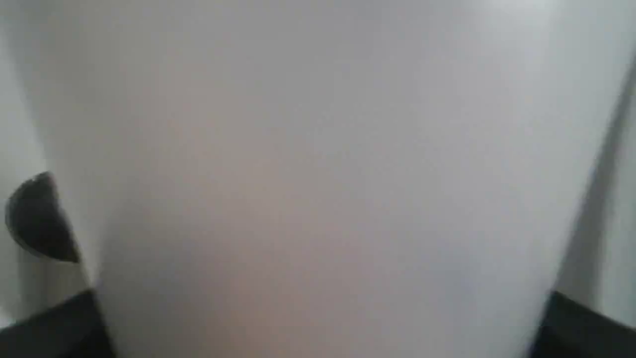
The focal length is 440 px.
Along the camera's viewing axis, the spot at 4,261 is 378 mm out.
Seen from the camera, the spot at 31,130 lies further off than the spot at 54,219 by about 189 mm.
The straight-line distance between the spot at 4,261 and the spot at 31,130 is 184 mm.
The spot at 17,150 is at a depth of 473 mm.
In the comparison between the spot at 51,216 and the spot at 26,148, the closer to the camera is the spot at 51,216.
The spot at 1,291 lies at roughly 359 mm from the camera.
